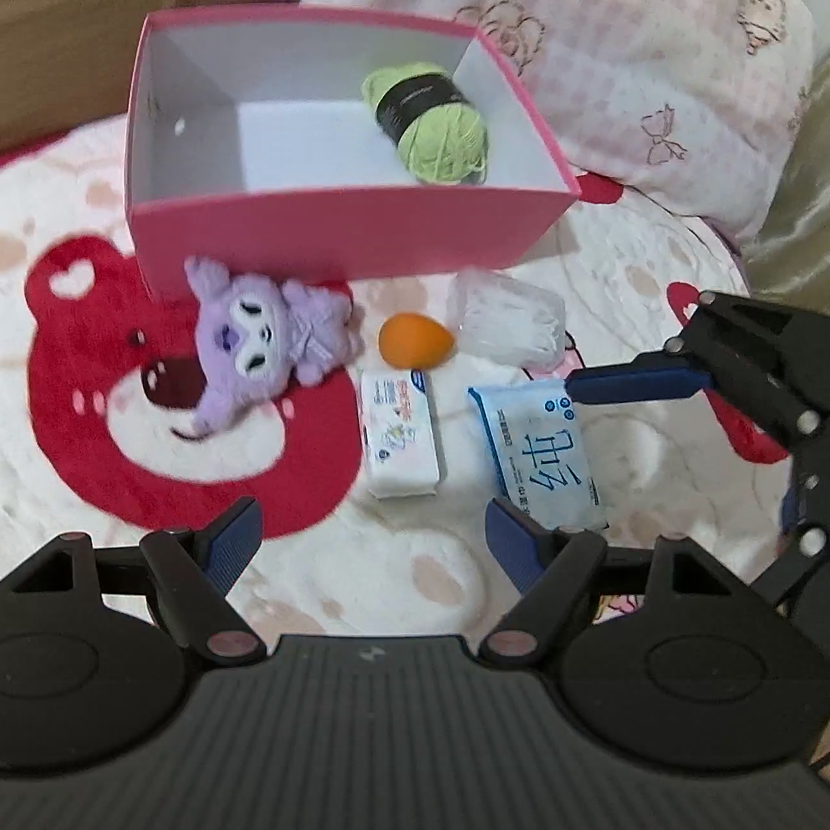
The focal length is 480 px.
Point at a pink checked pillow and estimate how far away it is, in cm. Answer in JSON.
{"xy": [671, 103], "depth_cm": 36.4}
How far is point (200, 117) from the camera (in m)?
0.350
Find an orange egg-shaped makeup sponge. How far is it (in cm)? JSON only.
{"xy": [415, 340], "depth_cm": 31.1}
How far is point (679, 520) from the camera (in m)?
0.335
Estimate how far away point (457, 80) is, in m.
0.378
